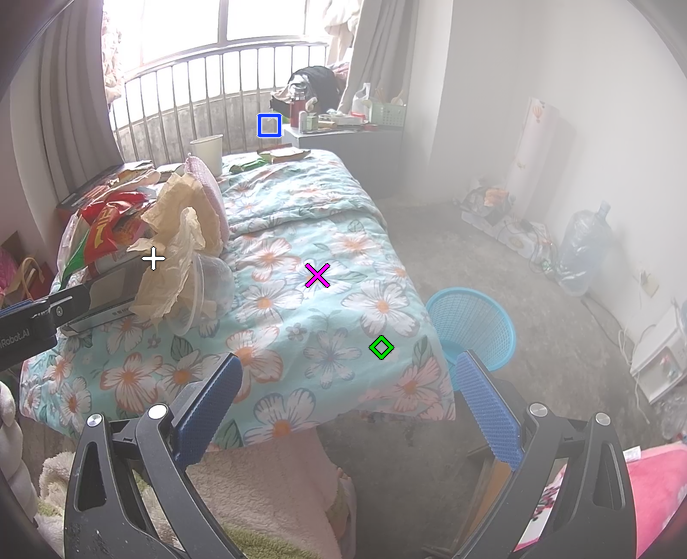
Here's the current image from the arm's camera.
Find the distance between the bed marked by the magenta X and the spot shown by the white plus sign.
19.0 cm.
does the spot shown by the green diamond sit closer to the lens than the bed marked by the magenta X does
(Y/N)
Y.
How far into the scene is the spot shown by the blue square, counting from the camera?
200.3 cm.
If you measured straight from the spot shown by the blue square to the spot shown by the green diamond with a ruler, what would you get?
243.2 cm.
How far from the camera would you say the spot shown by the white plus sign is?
23.1 cm.
